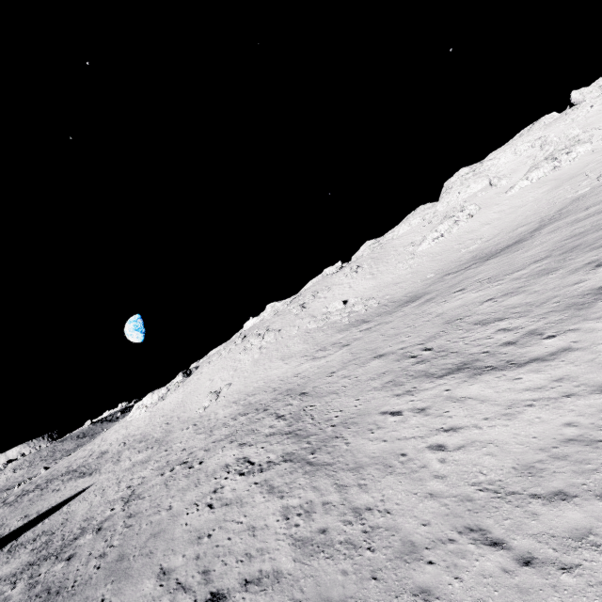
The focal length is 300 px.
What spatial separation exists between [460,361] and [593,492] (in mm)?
8867

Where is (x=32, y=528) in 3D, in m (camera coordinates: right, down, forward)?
(-24.63, 20.84, 27.61)

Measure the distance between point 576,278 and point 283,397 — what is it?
21133mm

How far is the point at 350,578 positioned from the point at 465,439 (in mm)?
5897

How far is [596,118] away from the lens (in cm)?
4769

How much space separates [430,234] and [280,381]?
118 feet

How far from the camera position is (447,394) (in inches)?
545

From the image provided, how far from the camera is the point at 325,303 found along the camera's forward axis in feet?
163

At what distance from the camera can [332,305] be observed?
45688mm

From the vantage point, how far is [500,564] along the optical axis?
678 cm

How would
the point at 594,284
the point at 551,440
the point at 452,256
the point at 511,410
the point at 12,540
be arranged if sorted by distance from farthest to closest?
the point at 452,256, the point at 12,540, the point at 594,284, the point at 511,410, the point at 551,440

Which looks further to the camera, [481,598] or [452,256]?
[452,256]

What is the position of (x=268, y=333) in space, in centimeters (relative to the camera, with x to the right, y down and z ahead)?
(-523, 523, 4850)

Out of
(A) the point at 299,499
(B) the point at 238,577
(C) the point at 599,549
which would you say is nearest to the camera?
(C) the point at 599,549

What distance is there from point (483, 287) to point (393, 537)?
2033cm

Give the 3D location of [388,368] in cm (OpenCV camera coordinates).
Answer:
(568, 435, 1945)

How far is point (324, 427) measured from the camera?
16672 mm

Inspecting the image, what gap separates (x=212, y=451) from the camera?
73.2 ft

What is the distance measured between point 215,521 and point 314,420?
276 inches

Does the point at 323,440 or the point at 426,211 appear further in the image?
the point at 426,211

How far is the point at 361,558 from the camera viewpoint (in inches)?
338

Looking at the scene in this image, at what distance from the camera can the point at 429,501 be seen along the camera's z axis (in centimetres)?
926

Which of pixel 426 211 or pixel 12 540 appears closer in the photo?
pixel 12 540
